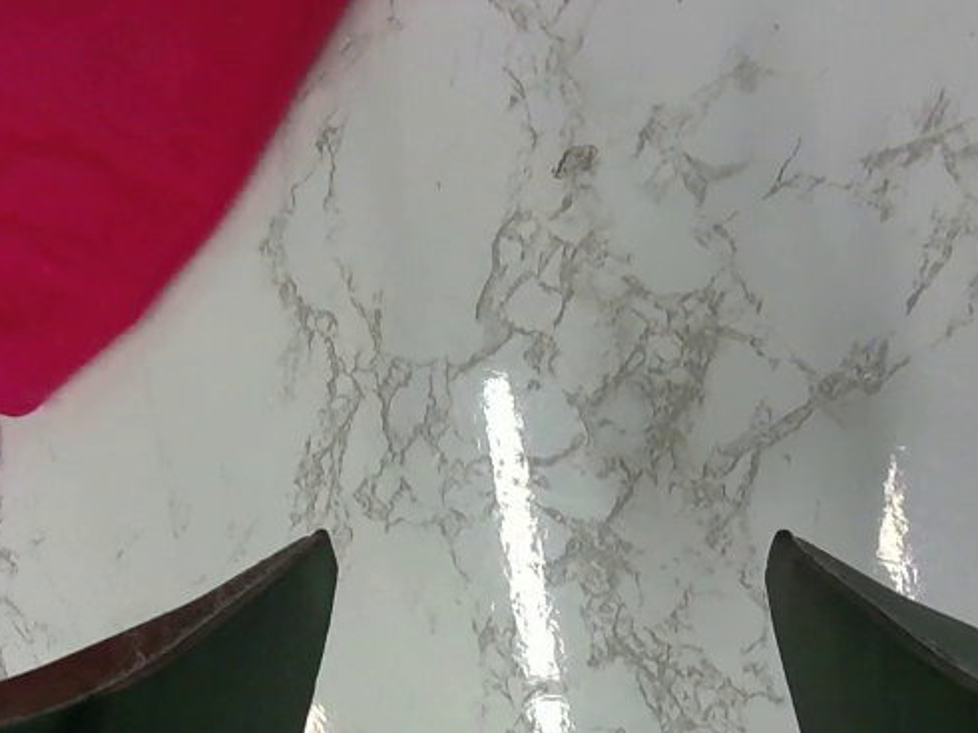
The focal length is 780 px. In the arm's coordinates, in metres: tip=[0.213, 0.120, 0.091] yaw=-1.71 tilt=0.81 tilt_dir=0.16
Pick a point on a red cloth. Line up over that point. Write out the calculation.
Red cloth: pixel (104, 106)
Going straight down, the gripper lands at: (632, 494)
Offset right in the image: about -0.172 m
Offset up in the image: about 0.121 m
Image right, in the arm's axes = (cos(yaw), sin(yaw)) = (cos(-1.71), sin(-1.71)) = (-0.139, -0.990)
Image up, in the arm's axes = (-sin(yaw), cos(yaw)) = (0.990, -0.139)
Move = offset right * image right + offset up * image up = -0.172 * (-0.139, -0.990) + 0.121 * (0.990, -0.139) = (0.144, 0.153) m
New position = tip + move = (0.213, 0.120) + (0.144, 0.153) = (0.357, 0.273) m
Distance to move = sqrt(0.144^2 + 0.153^2) = 0.210 m
Already lined up (within 0.02 m)? 0.210 >= 0.02, so no
